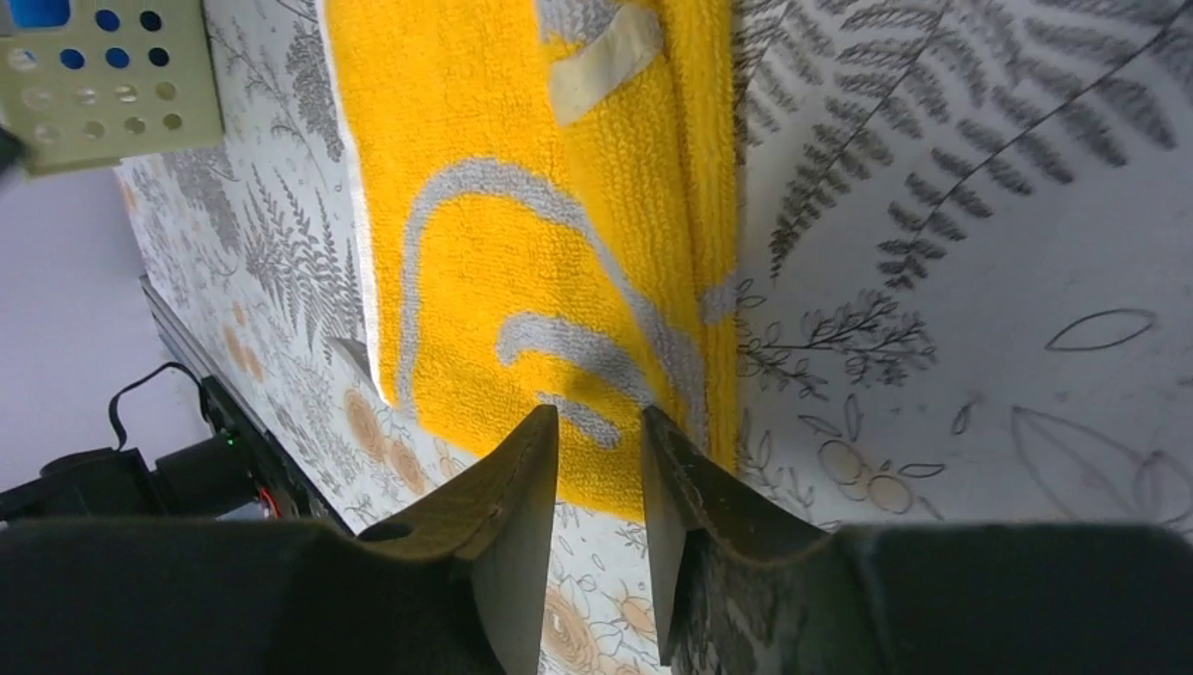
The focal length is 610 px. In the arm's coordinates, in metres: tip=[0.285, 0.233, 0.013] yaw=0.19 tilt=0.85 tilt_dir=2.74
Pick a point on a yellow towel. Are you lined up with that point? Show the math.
Yellow towel: pixel (540, 116)
Going straight down, the gripper lands at: (598, 415)
Gap right in the image ≈ -0.017 m
Gap up in the image ≈ 0.069 m
Image right, in the arm's axes = (cos(yaw), sin(yaw)) = (cos(0.19), sin(0.19)) = (0.982, 0.189)
Image up, in the arm's axes = (-sin(yaw), cos(yaw)) = (-0.189, 0.982)
Move = gap right · image right + gap up · image up = -0.017 · (0.982, 0.189) + 0.069 · (-0.189, 0.982) = (-0.030, 0.065) m
Target = tip + move = (0.285, 0.233) + (-0.030, 0.065) = (0.255, 0.298) m
Length of the move = √((-0.030)² + 0.065²) = 0.072 m
Lined up (within 0.02 m)? 0.072 ≥ 0.02, so no
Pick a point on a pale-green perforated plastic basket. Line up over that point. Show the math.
Pale-green perforated plastic basket: pixel (93, 113)
Going straight down, the gripper lands at: (598, 415)
Gap right in the image ≈ -0.267 m
Gap up in the image ≈ 0.057 m
Image right, in the arm's axes = (cos(yaw), sin(yaw)) = (cos(0.19), sin(0.19)) = (0.982, 0.189)
Image up, in the arm's axes = (-sin(yaw), cos(yaw)) = (-0.189, 0.982)
Move = gap right · image right + gap up · image up = -0.267 · (0.982, 0.189) + 0.057 · (-0.189, 0.982) = (-0.273, 0.006) m
Target = tip + move = (0.285, 0.233) + (-0.273, 0.006) = (0.012, 0.239) m
Length of the move = √((-0.273)² + 0.006²) = 0.273 m
Lined up before the move (within 0.02 m)? 0.273 ≥ 0.02, so no
